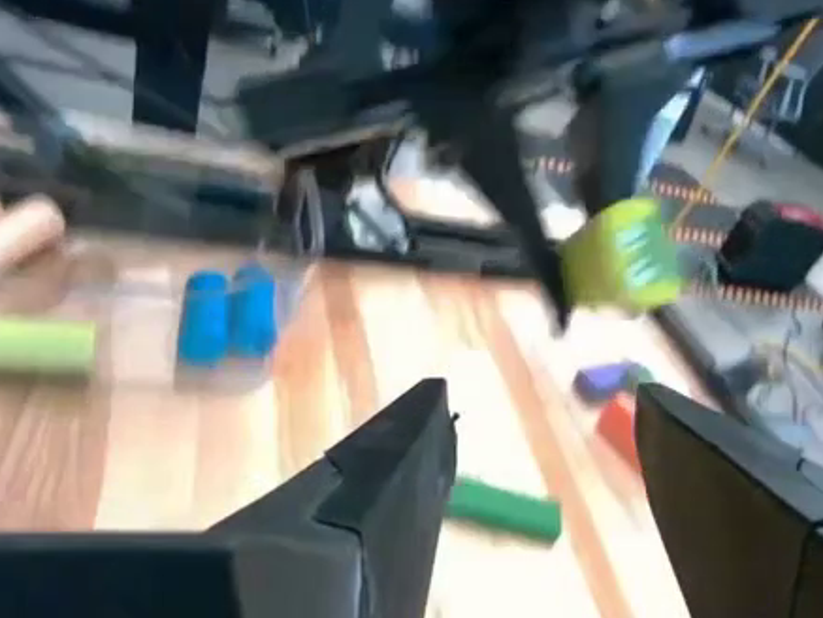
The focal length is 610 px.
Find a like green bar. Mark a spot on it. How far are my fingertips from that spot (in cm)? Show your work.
Where the fingertips would meet: pixel (549, 405), depth ≈ 10.9 cm
Like green bar: pixel (23, 343), depth ≈ 32.3 cm
Forward = object depth - fingertip depth = 32.3 - 10.9 = 21.4 cm
Right of the fingertips ≈ -26.0 cm
Down from the fingertips ≈ 0.4 cm
Distance = √(forward² + right² + down²) = √(21.4² + (-26.0)² + 0.4²) = 33.7 cm
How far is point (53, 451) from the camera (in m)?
0.31
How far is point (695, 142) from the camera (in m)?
4.44
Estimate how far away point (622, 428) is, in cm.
47.1
